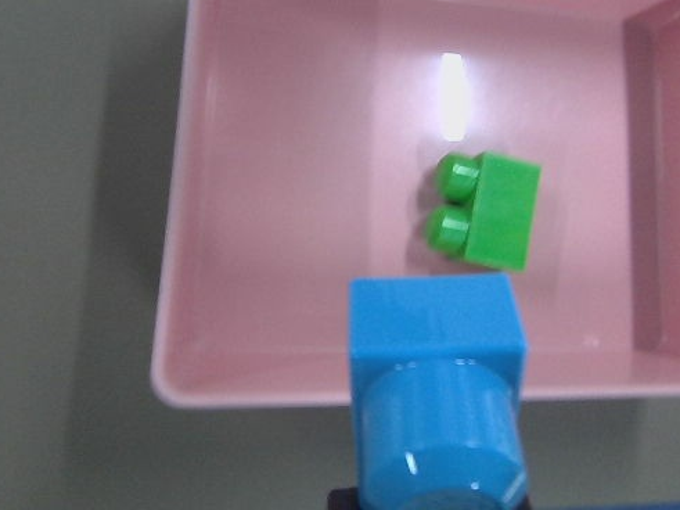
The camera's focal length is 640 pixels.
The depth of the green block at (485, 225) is 37.8 centimetres.
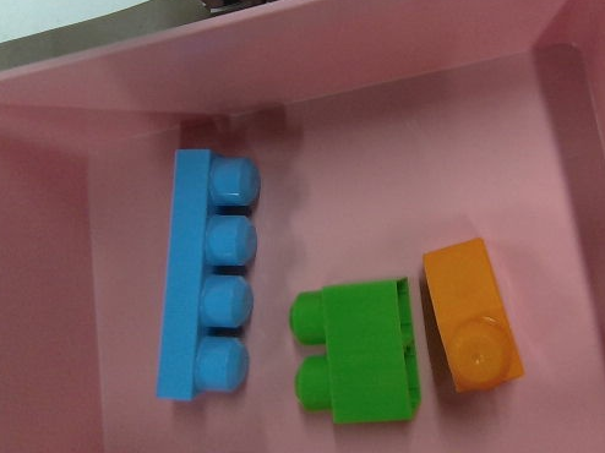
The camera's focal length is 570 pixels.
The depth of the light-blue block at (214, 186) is 30.5 centimetres.
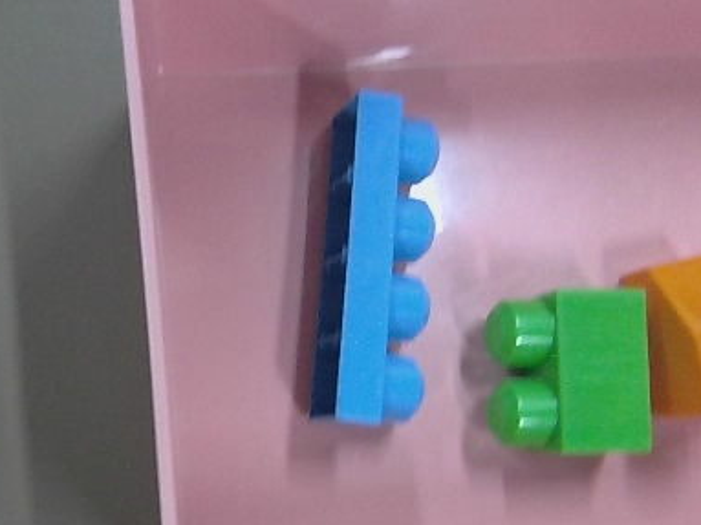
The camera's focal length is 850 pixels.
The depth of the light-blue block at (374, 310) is 33.2 centimetres.
